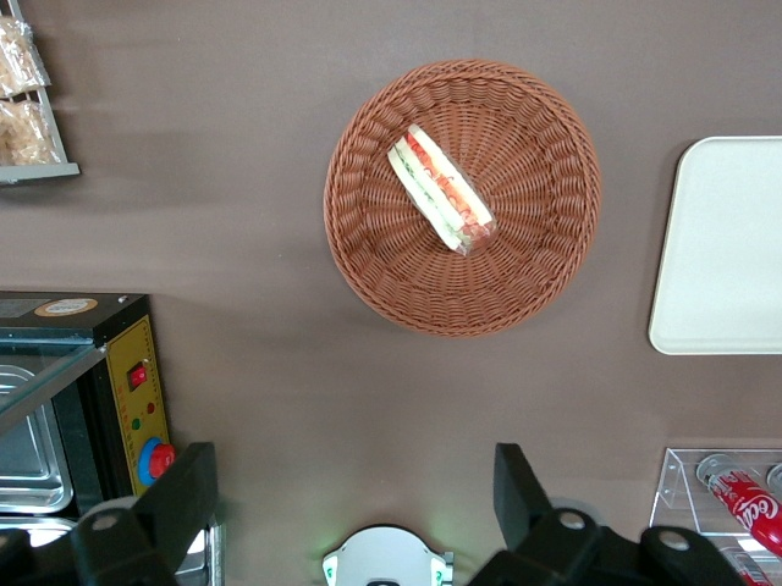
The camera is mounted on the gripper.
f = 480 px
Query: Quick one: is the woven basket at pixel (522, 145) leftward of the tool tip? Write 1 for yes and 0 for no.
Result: 0
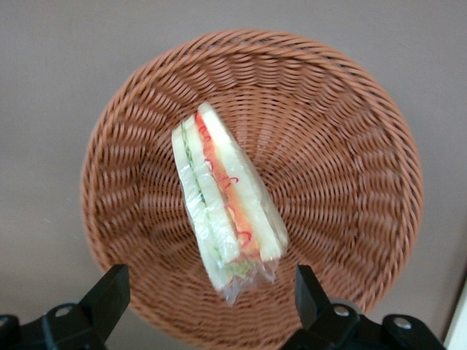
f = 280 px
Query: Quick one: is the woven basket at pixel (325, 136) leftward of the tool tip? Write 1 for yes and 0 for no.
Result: 0
